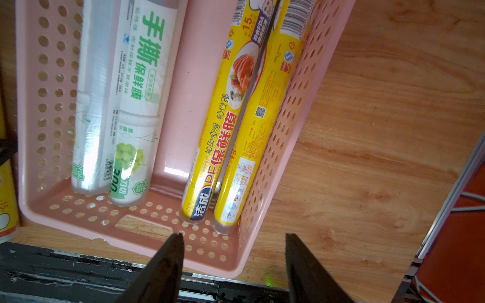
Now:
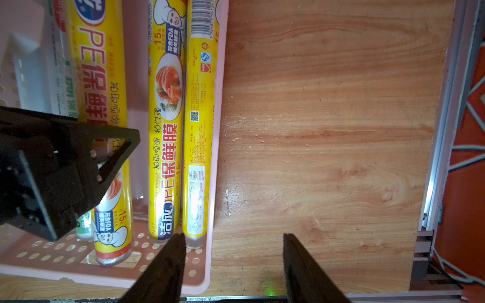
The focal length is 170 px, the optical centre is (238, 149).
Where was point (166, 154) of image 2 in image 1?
[221, 142]
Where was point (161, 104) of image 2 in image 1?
[231, 92]
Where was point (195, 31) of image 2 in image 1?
[287, 27]
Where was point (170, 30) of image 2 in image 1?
[261, 19]
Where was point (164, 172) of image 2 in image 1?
[214, 158]
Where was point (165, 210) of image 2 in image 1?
[204, 194]
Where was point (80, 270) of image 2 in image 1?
[116, 234]
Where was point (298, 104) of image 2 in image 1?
[350, 123]
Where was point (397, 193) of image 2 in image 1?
[409, 223]
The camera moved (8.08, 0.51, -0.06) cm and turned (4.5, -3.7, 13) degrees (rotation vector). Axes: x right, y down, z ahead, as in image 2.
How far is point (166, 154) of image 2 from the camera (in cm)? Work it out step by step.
Match in image 1: (221, 142)
Lens distortion: small
With the camera's turn undone = (221, 142) rotated by (-4.5, 3.7, -13) degrees = (232, 158)
Shift in x = 232 − 166 = 66 px
Pixels from centre = 232 − 238 = -6 px
Depth = (focal length × move right − pixels from centre × move ahead) ÷ shift = (170 × 8.08 − (-6) × (-0.06)) ÷ 66 = (1373.6 − 0.36) ÷ 66 = 1373.24 ÷ 66 = 20.8 cm
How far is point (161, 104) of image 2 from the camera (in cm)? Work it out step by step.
Match in image 1: (231, 92)
Lens distortion: small
With the camera's turn undone = (231, 92) rotated by (-4.5, 3.7, -13) degrees = (231, 108)
Shift in x = 231 − 161 = 70 px
Pixels from centre = 231 − 238 = -7 px
Depth = (focal length × move right − pixels from centre × move ahead) ÷ shift = (170 × 8.08 − (-7) × (-0.06)) ÷ 70 = (1373.6 − 0.42) ÷ 70 = 1373.18 ÷ 70 = 19.6 cm
